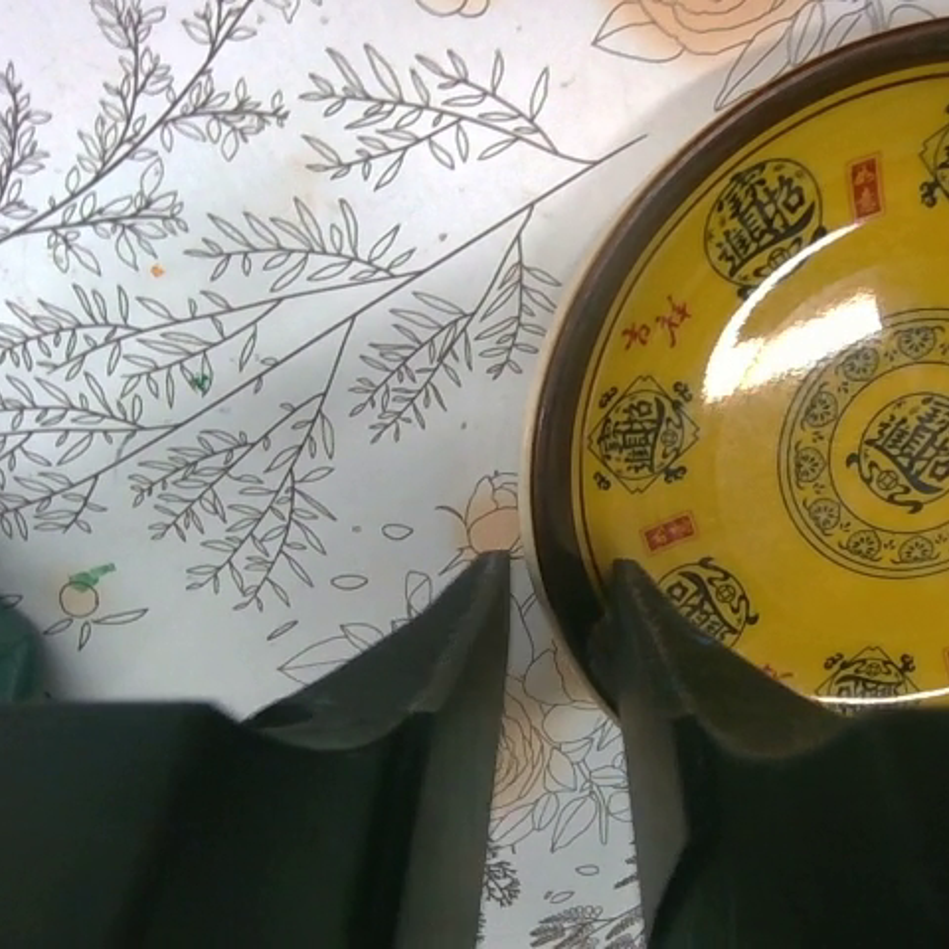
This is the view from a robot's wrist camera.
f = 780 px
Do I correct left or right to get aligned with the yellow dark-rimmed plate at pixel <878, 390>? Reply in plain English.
The answer is right.
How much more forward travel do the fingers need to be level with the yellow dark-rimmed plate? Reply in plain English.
Estimated 28mm.
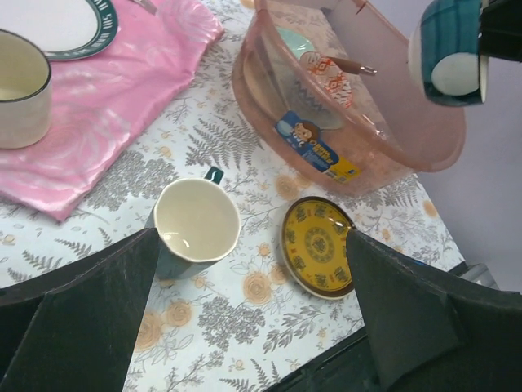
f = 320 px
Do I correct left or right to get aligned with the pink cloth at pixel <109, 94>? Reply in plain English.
The answer is left.
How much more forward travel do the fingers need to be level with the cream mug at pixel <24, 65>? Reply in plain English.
Estimated 231mm.
